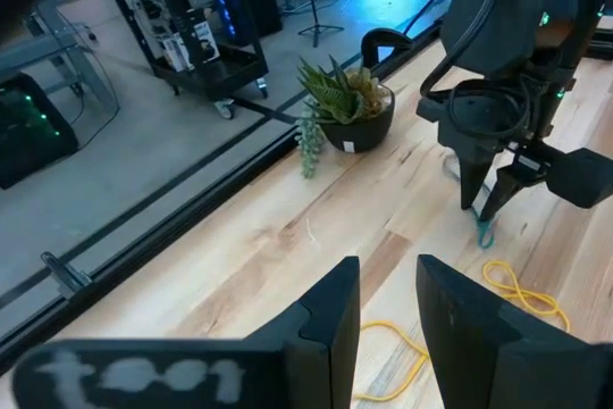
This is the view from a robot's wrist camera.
gripper advance to level with the small potted plant - 33.4 cm
sideways move to the small potted plant - left by 2.4 cm
tool-frame up/down offset to the small potted plant - up by 0.8 cm
